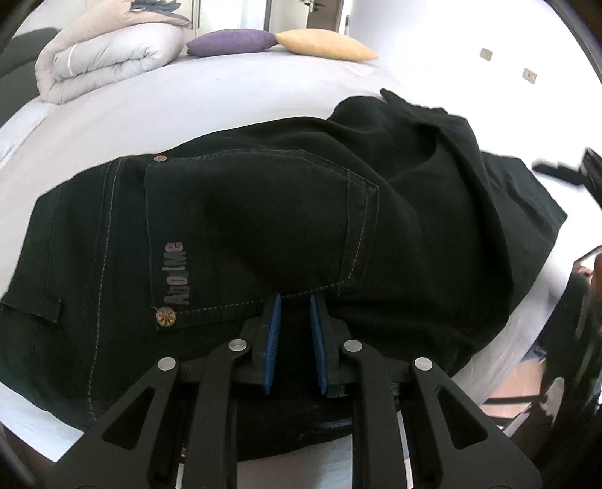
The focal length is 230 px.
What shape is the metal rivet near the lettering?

Small and round

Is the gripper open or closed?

The gripper is slightly open.

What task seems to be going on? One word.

Folding

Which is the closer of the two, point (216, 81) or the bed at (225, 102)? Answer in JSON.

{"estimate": "bed at (225, 102)"}

